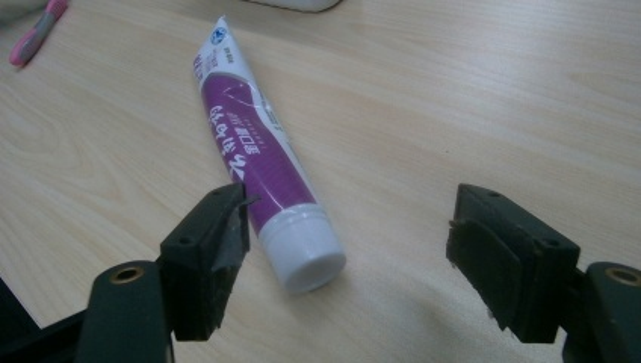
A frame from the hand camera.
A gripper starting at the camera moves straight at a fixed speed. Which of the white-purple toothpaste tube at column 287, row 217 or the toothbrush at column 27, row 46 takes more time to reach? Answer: the toothbrush
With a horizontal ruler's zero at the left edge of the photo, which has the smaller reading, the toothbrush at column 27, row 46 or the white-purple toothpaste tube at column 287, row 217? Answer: the toothbrush
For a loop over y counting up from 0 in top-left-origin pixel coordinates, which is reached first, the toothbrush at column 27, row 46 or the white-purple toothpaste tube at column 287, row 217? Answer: the toothbrush
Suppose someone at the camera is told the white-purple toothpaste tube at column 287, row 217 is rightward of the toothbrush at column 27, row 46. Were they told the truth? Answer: yes
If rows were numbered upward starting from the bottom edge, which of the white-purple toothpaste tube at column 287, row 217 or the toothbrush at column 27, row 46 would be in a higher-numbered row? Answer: the toothbrush
